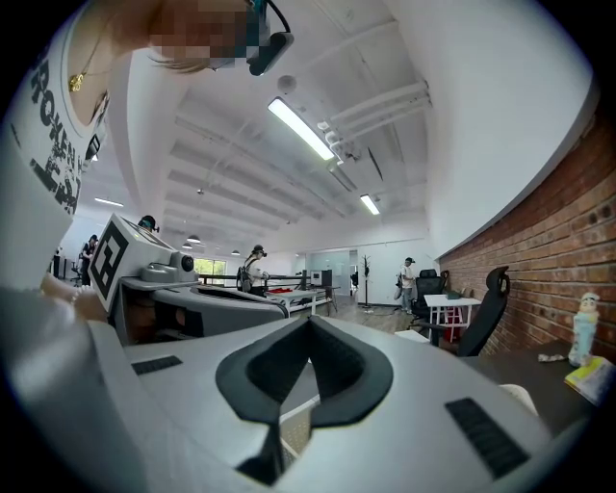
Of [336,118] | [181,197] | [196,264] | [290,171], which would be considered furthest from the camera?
[196,264]

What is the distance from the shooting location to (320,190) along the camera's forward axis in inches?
161.18

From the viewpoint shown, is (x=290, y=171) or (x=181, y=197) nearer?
(x=290, y=171)

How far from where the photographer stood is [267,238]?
6.266m

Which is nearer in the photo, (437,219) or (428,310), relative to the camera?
(428,310)

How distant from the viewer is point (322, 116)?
1.700m

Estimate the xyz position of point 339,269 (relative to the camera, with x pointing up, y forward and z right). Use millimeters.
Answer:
(-910, 5374, 1094)

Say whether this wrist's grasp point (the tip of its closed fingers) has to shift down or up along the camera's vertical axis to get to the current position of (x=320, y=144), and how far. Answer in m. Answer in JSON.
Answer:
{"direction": "up", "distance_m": 1.492}

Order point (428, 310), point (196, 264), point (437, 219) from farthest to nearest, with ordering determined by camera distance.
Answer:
point (196, 264) > point (437, 219) > point (428, 310)

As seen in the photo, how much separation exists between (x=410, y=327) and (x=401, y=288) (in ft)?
4.935

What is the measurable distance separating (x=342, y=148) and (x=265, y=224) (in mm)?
4808

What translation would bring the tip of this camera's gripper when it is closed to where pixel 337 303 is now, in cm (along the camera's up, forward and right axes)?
(-211.4, 497.2, 100.2)

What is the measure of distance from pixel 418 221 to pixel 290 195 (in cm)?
430.3

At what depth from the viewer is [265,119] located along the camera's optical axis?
1.867m

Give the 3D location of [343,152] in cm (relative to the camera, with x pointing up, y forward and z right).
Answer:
(136.3, 189.7, 48.2)

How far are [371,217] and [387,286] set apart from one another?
251.4 centimetres

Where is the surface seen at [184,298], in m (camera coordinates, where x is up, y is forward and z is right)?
(-0.040, 0.084, -0.093)

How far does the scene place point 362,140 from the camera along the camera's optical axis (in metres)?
2.100

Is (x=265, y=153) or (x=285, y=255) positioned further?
(x=285, y=255)

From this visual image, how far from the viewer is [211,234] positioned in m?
5.577

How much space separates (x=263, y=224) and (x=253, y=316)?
245.98 inches

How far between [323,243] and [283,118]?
4785 mm

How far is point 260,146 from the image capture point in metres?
2.466

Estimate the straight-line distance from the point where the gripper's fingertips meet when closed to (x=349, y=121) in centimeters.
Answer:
217.5

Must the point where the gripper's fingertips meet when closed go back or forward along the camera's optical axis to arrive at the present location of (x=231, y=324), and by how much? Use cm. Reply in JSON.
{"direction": "back", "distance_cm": 1.9}

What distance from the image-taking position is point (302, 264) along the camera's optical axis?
551.3 centimetres

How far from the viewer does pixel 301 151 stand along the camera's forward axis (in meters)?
2.636
